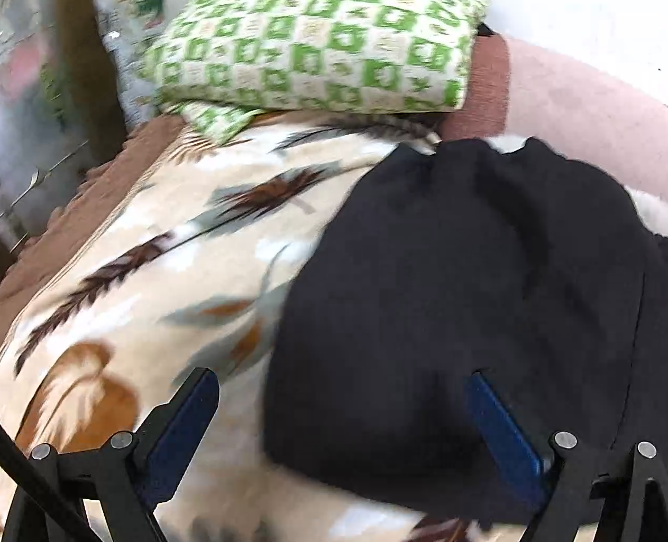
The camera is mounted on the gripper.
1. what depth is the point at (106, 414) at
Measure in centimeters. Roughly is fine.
18 cm
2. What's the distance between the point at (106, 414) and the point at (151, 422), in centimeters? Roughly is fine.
17 cm
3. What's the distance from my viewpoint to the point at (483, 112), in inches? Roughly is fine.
15 in
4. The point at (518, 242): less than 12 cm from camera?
no
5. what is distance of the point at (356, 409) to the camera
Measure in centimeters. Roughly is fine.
16 cm
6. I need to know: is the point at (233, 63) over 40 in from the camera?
no
